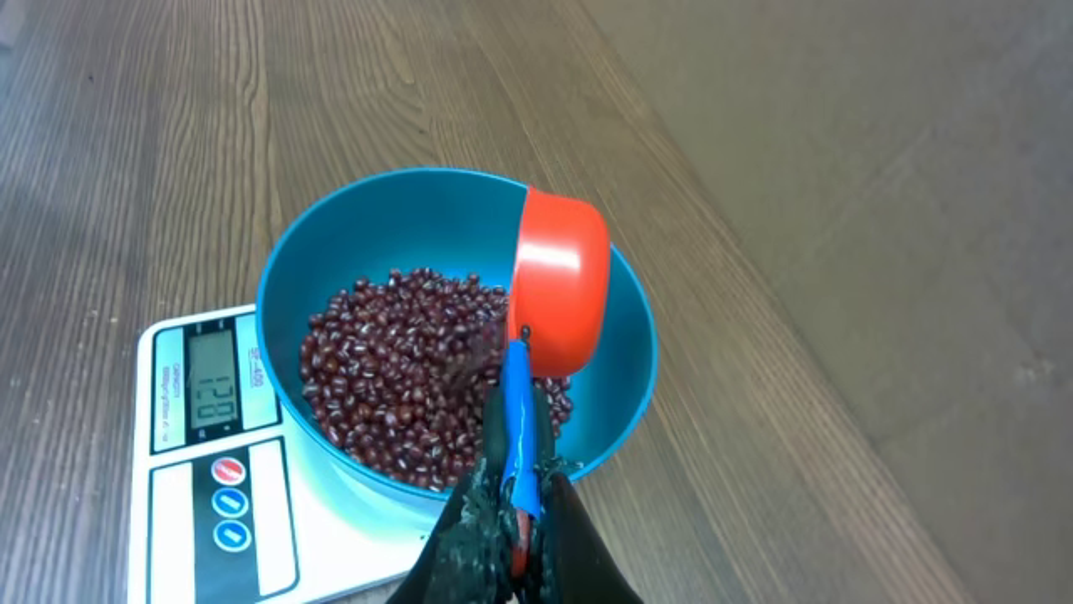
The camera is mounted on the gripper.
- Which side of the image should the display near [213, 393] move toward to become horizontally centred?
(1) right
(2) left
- (1)
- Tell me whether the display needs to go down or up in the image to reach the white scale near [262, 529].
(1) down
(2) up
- (1)
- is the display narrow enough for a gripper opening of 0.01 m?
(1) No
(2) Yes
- (1)
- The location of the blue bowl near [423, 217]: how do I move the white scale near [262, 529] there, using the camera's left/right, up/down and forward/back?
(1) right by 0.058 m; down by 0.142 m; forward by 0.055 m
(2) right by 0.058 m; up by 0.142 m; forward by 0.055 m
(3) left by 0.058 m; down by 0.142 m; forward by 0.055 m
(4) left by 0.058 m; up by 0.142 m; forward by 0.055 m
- (2)
